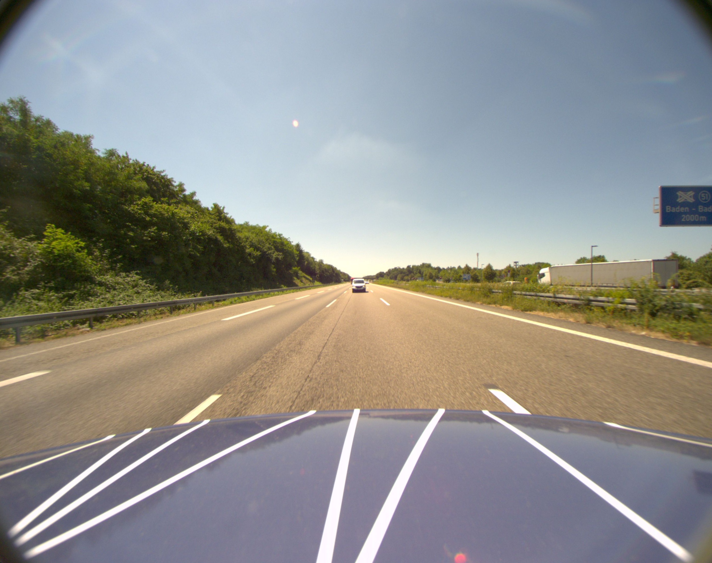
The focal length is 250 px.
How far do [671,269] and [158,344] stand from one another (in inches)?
1703

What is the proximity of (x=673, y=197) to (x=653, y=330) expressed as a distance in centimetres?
2099

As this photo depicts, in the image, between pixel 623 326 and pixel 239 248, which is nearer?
pixel 623 326

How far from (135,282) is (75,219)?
5.98 metres

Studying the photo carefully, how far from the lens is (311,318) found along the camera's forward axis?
37.6 feet

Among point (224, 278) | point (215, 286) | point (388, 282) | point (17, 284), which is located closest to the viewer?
point (17, 284)

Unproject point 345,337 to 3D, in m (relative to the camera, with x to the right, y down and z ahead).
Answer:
(-0.36, 1.56, 7.38)

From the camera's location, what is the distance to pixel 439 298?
1951 centimetres

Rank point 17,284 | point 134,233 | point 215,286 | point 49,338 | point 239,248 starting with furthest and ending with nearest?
point 239,248
point 215,286
point 134,233
point 17,284
point 49,338

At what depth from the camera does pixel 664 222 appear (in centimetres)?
1831

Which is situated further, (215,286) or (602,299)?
(215,286)

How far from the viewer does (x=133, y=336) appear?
823cm

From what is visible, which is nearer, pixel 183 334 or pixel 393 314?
pixel 183 334

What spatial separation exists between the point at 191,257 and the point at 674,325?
1131 inches

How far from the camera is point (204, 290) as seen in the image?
2138cm

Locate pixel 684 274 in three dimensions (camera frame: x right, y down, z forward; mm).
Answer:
(44592, -1371, 34040)

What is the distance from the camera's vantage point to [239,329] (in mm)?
9165

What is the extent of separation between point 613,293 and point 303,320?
37.7 feet

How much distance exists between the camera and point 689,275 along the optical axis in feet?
111

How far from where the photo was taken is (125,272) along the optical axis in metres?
16.7

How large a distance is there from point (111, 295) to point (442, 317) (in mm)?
16570

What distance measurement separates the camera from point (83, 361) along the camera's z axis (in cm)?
562

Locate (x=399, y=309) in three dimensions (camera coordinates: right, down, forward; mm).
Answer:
(2264, 1381, 13504)
